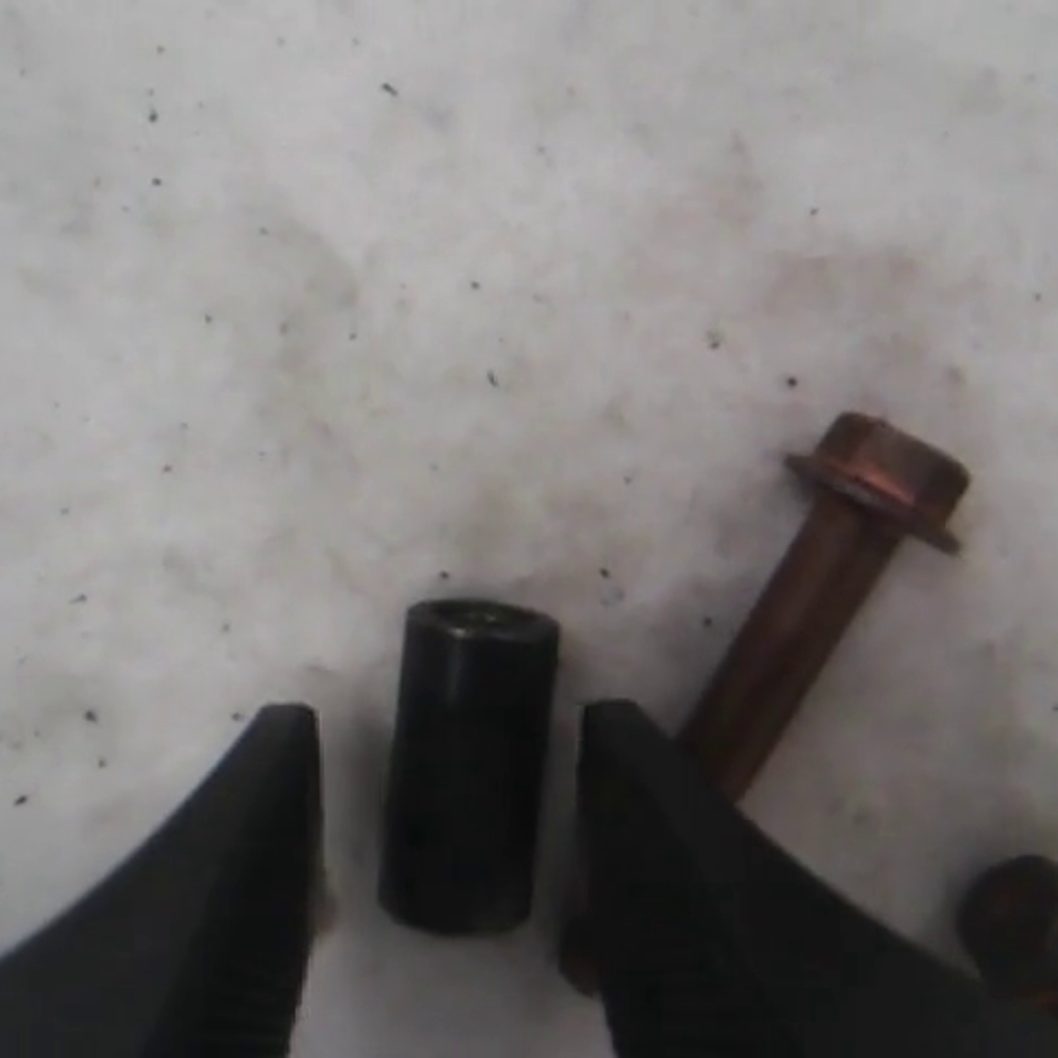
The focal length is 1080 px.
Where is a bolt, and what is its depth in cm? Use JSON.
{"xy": [889, 486], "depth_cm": 11.8}
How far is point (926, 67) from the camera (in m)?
0.13
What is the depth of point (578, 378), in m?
0.13
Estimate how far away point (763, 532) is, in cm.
13.2
